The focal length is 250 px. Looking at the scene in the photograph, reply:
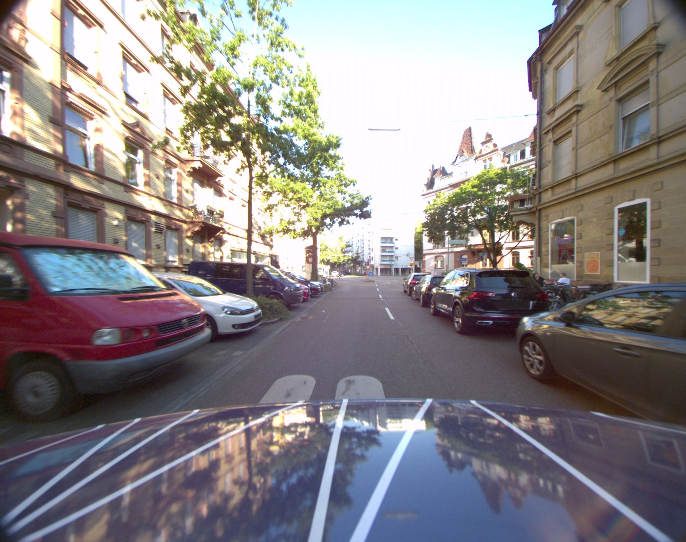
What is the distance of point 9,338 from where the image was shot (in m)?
2.45

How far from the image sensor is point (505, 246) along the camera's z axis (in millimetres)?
37500

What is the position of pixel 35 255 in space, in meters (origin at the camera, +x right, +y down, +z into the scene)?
(-3.54, -0.18, 2.91)

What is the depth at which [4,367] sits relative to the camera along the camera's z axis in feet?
7.88

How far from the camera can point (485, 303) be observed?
5.37m

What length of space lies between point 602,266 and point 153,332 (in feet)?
45.7

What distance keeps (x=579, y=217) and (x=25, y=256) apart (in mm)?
15695

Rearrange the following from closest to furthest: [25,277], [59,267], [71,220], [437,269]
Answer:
1. [25,277]
2. [59,267]
3. [71,220]
4. [437,269]

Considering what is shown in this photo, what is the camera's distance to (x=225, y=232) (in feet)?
64.8

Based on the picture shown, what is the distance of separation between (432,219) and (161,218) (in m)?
29.4

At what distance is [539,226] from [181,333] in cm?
1556

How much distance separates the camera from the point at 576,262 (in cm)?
1057

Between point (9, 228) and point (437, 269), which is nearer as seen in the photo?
point (9, 228)

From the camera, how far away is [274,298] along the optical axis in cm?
1021

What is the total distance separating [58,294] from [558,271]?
1644 centimetres

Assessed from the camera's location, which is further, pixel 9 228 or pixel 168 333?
pixel 9 228

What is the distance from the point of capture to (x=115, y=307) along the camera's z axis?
3.04 metres

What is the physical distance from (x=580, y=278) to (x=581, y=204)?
307cm

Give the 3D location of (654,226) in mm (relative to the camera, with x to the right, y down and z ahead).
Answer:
(9898, -1415, 7777)

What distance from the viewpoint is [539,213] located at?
12.6m

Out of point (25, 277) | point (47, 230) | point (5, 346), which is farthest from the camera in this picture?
point (47, 230)

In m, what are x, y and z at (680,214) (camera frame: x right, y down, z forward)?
(9.87, -1.64, 7.15)
